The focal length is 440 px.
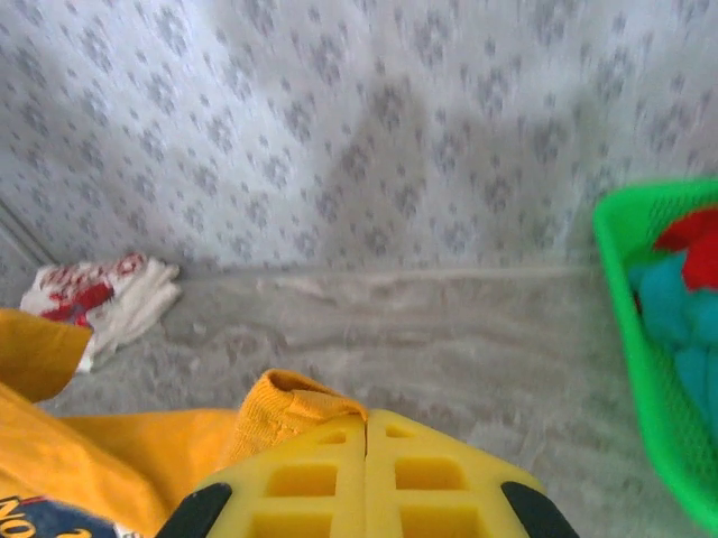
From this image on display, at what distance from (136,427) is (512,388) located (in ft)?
1.151

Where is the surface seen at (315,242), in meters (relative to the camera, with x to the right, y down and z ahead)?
(-0.069, -0.041, 0.675)

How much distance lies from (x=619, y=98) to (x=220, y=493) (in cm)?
52.1

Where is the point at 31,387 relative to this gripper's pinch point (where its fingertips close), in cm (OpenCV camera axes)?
(-24.4, 5.2, 22.8)

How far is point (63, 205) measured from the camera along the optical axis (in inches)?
29.39

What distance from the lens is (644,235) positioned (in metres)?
0.508

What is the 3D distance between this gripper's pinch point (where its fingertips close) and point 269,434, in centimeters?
2.6

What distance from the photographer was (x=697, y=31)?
0.395m

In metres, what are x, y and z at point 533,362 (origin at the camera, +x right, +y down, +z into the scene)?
(0.187, 0.101, 0.473)

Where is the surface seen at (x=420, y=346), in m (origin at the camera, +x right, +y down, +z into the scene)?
(0.071, 0.093, 0.526)

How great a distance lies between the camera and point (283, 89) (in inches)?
20.43

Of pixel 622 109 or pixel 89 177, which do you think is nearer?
pixel 622 109

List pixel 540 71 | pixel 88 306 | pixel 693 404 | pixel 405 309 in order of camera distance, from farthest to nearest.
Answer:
pixel 88 306, pixel 405 309, pixel 540 71, pixel 693 404

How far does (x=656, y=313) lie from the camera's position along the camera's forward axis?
44.3 cm

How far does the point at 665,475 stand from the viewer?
0.281m

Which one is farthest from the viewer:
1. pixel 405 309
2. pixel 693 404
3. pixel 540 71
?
pixel 405 309

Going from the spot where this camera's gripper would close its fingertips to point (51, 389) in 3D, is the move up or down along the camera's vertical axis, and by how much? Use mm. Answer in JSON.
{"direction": "down", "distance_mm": 56}

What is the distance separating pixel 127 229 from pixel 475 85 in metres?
0.610

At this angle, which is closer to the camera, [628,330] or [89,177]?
[628,330]

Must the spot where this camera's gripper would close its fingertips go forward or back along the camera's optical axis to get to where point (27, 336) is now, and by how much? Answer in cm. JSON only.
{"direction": "forward", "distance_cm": 22.5}

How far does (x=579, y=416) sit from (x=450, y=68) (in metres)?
0.375

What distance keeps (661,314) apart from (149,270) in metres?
0.729

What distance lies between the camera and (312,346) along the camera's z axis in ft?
1.861

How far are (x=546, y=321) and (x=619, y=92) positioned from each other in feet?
0.834

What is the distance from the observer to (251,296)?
2.216ft

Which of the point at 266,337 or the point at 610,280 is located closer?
the point at 610,280

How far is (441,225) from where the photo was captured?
60.1 centimetres
